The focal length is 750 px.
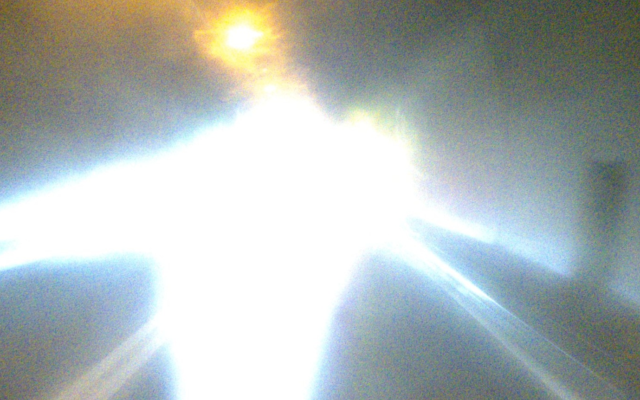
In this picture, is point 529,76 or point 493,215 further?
point 493,215

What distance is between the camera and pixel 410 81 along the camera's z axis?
7304 centimetres

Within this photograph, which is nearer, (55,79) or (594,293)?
(594,293)

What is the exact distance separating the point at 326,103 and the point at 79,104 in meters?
53.8

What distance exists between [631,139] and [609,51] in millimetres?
1193

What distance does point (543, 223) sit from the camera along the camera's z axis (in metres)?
12.0

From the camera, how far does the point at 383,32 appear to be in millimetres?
72536

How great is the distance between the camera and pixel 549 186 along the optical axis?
1194cm

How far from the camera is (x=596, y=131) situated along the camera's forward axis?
32.4 feet

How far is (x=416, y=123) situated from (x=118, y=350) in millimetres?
68188

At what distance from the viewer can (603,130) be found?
9.52 m

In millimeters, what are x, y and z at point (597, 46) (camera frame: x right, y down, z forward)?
(3465, -1832, 9221)

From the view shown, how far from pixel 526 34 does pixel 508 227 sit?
11.5 feet

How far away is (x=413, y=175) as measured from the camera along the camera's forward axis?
73.9 metres

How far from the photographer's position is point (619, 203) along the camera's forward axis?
980 cm

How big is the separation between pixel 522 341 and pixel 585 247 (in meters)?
3.37

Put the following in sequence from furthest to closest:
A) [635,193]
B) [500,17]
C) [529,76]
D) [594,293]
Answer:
[500,17], [529,76], [594,293], [635,193]

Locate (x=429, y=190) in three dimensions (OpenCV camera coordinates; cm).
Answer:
(1081, -92, 7356)

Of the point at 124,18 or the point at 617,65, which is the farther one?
the point at 124,18

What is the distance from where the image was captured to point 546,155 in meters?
12.0

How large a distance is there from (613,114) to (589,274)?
2096 mm

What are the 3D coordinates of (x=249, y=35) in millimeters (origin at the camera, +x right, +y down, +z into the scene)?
(-1791, -3997, 19047)

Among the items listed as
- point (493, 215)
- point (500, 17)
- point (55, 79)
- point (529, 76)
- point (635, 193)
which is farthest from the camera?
point (55, 79)
